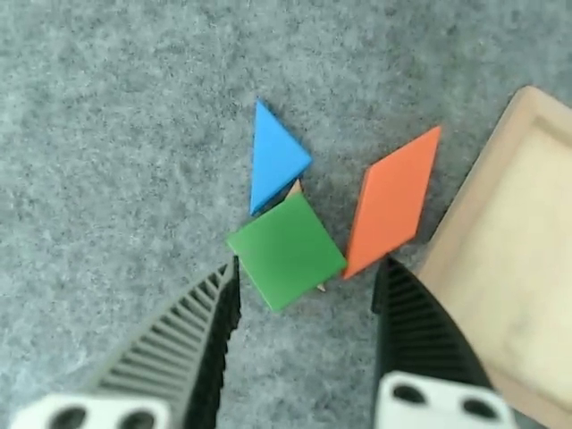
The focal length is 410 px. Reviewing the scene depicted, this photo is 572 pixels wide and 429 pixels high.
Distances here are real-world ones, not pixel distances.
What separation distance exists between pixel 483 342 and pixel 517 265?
0.03 m

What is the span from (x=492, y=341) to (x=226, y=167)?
0.13 meters

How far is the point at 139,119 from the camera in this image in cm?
15.5

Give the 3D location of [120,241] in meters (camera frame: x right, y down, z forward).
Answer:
(-0.060, 0.012, 0.156)

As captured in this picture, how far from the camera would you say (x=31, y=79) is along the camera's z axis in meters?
0.15

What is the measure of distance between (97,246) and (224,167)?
5.7 cm

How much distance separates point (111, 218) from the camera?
15.6cm

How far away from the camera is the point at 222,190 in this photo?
0.16 m

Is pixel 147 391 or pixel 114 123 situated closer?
pixel 147 391

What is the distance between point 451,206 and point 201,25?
120mm

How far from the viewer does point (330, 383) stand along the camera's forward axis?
16.2 centimetres

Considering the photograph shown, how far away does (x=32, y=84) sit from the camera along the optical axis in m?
0.15

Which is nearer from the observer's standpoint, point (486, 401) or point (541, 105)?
point (486, 401)

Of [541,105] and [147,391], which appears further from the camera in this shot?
[541,105]

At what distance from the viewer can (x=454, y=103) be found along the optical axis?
0.16 meters

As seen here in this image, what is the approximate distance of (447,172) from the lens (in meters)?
0.16

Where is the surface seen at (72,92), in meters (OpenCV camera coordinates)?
(-0.077, -0.045, 0.154)

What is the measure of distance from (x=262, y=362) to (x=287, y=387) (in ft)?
0.05

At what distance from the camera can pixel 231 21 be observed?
157mm

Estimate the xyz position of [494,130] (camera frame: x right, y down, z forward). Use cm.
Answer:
(8.7, -3.2, 16.2)

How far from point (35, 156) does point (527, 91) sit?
0.620ft
